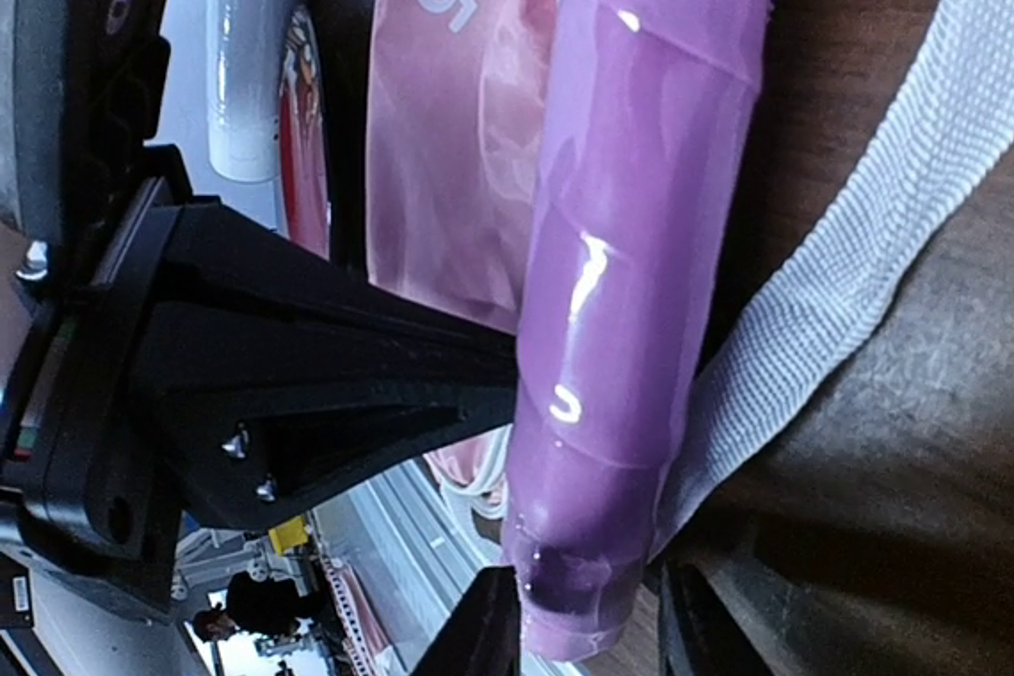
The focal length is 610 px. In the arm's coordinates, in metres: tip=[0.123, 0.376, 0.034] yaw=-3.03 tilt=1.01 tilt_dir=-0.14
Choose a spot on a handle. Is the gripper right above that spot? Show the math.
Handle: pixel (641, 203)
Where the gripper would land: (587, 593)
Error right in the picture ≈ 0.016 m
Error up in the picture ≈ 0.066 m
Picture right, in the arm's axes = (cos(yaw), sin(yaw)) = (cos(-3.03), sin(-3.03)) = (-0.994, -0.111)
Picture up, in the arm's axes = (-sin(yaw), cos(yaw)) = (0.111, -0.994)
Move = error right * picture right + error up * picture up = 0.016 * (-0.994, -0.111) + 0.066 * (0.111, -0.994) = (-0.009, -0.067) m
Target = tip + move = (0.123, 0.376) + (-0.009, -0.067) = (0.114, 0.309) m
Length of the move = sqrt((-0.009)^2 + (-0.067)^2) = 0.068 m
Lined up (within 0.02 m)? 0.068 >= 0.02, so no
